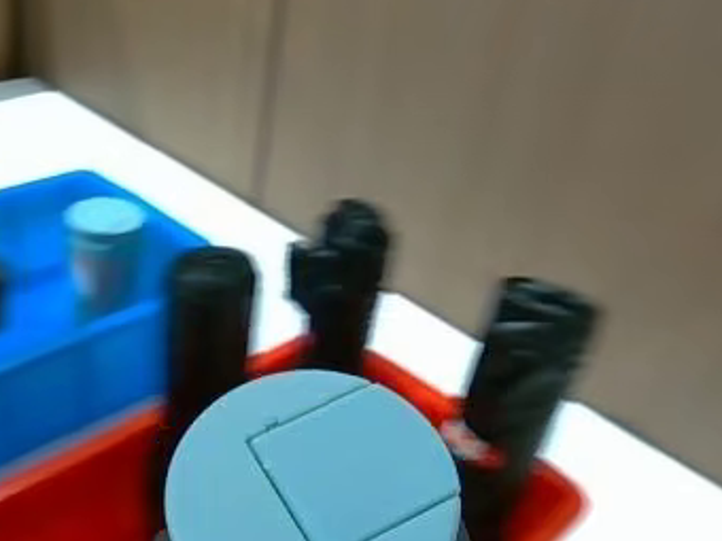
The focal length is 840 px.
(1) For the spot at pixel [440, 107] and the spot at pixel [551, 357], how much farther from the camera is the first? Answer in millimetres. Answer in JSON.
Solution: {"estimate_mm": 238}
